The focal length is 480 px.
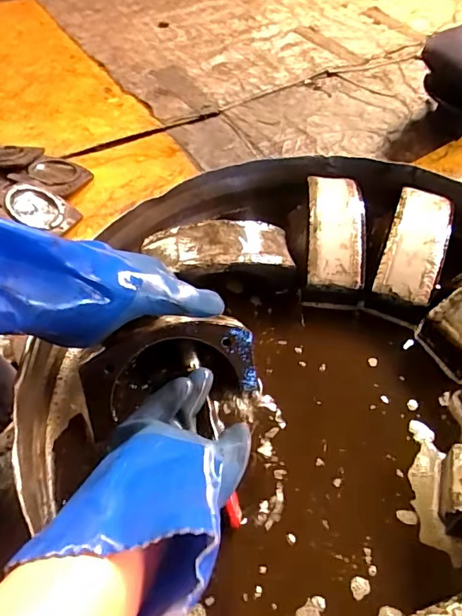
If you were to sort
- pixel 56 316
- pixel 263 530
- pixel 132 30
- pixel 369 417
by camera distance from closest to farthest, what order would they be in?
pixel 56 316
pixel 263 530
pixel 369 417
pixel 132 30

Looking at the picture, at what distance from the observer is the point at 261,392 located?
47.5cm

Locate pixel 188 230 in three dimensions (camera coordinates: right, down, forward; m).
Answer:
(-0.046, -0.084, 0.514)

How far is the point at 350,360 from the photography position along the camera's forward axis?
1.646 feet

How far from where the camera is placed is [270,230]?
54.2 centimetres

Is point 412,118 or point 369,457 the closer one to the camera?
point 369,457

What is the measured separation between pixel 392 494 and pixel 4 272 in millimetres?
365

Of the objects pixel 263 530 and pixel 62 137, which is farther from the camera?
pixel 62 137

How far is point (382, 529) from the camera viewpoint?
1.332 feet

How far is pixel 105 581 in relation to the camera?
0.242 meters

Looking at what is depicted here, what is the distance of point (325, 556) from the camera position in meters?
0.393

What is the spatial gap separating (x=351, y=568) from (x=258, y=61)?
2059 mm

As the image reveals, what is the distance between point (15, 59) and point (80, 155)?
94.3cm

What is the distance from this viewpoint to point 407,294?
1.668 ft

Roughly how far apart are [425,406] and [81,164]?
1.185m

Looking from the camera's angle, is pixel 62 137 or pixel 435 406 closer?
pixel 435 406

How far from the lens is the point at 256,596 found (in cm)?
37.1

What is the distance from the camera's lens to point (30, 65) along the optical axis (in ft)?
6.218

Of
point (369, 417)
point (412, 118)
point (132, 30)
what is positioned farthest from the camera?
point (132, 30)

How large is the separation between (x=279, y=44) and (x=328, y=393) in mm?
2184

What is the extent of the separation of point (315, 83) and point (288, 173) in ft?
4.620

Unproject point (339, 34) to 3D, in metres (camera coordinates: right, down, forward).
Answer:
(0.538, -1.357, 2.373)

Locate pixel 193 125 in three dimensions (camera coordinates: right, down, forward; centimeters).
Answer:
(-12.3, -59.2, 155.3)
